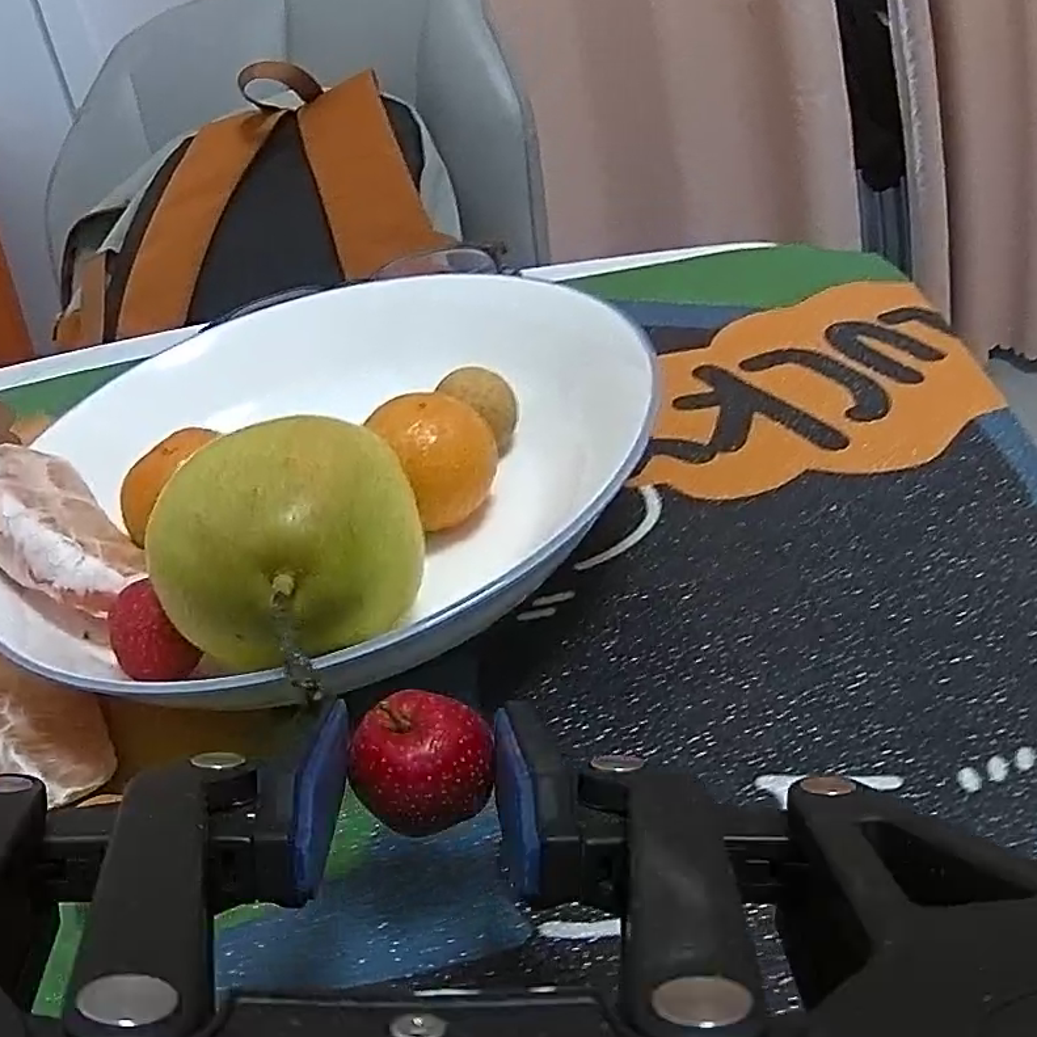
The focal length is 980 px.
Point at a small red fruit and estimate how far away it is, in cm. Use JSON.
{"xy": [420, 757], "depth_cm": 12.6}
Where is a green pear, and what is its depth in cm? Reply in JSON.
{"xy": [286, 551], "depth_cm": 18.4}
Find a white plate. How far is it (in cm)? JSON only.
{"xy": [561, 354], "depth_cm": 29.8}
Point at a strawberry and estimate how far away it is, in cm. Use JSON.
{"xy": [151, 632], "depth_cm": 22.5}
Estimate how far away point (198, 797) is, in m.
0.091
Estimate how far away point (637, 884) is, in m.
0.075
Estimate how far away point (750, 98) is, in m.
1.347
